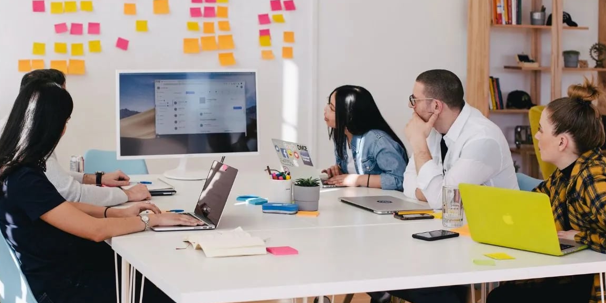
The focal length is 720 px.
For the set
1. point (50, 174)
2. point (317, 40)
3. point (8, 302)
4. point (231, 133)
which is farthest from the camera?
point (317, 40)

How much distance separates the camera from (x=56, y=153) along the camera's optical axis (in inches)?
172

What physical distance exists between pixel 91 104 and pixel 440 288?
9.81 ft

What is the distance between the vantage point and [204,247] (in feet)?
5.58

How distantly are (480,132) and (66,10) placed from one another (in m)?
2.91

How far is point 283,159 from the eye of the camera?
3.02 meters

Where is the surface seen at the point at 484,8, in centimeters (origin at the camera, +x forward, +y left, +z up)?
(497, -126, 99)

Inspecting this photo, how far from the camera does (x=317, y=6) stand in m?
4.88

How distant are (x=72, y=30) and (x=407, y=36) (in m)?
2.29

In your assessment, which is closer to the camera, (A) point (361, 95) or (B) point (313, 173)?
(B) point (313, 173)

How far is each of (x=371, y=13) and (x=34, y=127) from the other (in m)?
3.44

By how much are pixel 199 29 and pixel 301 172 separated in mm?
2114

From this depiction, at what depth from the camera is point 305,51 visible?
16.1ft

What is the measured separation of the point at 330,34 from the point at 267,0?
0.50 m

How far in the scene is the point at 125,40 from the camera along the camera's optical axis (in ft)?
14.8

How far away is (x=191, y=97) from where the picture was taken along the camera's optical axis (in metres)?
3.26

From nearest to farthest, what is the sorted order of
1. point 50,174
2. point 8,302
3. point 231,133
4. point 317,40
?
point 8,302 → point 50,174 → point 231,133 → point 317,40

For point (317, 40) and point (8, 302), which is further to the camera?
point (317, 40)

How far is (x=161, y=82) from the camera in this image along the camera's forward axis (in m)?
3.23

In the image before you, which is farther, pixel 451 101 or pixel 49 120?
pixel 451 101

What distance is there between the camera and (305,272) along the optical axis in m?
1.54

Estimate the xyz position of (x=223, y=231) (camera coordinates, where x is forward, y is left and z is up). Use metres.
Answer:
(1.99, 0.22, -0.22)

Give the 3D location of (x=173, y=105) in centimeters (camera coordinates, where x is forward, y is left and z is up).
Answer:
(324, 59, 21)
